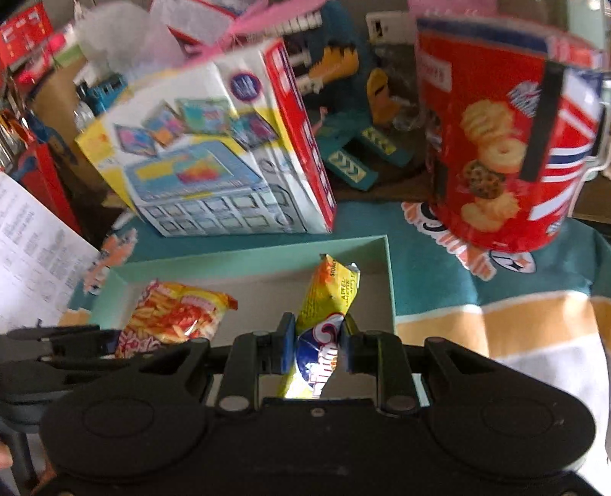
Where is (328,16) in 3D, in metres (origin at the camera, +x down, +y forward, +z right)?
(-0.380, 0.342, 0.020)

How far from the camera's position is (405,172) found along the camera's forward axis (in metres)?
0.357

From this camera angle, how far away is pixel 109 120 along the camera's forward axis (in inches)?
9.37

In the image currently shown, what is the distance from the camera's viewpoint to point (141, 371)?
63 mm

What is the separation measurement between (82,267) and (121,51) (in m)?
0.483

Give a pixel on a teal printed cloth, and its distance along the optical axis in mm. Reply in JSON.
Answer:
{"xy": [432, 275], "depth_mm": 262}

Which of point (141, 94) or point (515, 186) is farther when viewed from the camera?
point (141, 94)

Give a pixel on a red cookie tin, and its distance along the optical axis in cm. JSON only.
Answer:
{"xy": [504, 145], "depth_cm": 16.9}

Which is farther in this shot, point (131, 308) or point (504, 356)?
point (131, 308)

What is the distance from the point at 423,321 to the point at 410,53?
1.996 ft

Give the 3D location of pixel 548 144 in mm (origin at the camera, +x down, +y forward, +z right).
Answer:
(-78, 144, 169)

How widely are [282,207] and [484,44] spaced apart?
26.3 cm

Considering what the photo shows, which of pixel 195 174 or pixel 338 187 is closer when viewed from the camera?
pixel 195 174

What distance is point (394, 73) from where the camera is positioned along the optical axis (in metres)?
0.524

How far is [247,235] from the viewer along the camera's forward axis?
0.384 metres

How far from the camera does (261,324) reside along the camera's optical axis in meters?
0.282

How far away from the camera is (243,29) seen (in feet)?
1.345

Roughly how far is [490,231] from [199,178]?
0.316m

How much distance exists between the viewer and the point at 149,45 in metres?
0.400

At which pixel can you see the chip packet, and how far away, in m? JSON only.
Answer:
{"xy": [172, 317], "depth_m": 0.173}

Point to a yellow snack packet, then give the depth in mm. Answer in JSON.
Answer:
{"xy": [328, 294], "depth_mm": 137}
